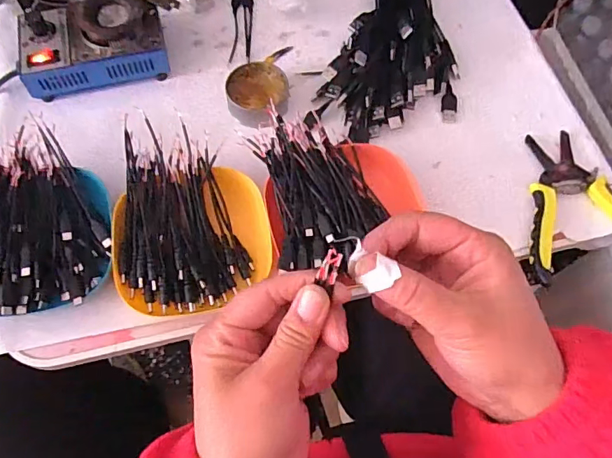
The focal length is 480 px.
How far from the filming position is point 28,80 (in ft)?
1.611

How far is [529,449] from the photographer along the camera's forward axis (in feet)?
0.809

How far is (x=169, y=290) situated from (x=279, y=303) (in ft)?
0.618

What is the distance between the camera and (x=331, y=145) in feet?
1.512

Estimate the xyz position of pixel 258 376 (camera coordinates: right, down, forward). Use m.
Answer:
(-0.023, 0.072, 0.228)

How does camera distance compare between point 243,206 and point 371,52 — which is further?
point 371,52

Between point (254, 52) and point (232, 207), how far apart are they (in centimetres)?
21.3

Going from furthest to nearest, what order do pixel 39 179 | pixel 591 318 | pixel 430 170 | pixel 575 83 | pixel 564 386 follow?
1. pixel 575 83
2. pixel 591 318
3. pixel 430 170
4. pixel 39 179
5. pixel 564 386

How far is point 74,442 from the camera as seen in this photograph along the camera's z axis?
0.449m

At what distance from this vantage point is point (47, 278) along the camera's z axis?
40.5 centimetres

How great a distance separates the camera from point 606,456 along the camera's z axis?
0.232 meters

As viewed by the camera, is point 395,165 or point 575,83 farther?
point 575,83

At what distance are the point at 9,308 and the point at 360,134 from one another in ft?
1.192

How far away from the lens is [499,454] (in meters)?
0.259

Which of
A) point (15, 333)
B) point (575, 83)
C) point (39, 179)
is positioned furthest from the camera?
point (575, 83)

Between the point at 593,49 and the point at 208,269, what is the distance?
0.917 m

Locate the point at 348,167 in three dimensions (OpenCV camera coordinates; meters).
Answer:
(0.038, -0.056, 0.458)

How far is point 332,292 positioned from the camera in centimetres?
24.4

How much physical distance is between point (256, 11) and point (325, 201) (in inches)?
11.43

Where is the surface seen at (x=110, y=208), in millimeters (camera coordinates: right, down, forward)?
(-180, -18, 432)

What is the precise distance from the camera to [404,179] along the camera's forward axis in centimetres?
46.1

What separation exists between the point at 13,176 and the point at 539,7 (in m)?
0.905

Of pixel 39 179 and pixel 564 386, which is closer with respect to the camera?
pixel 564 386
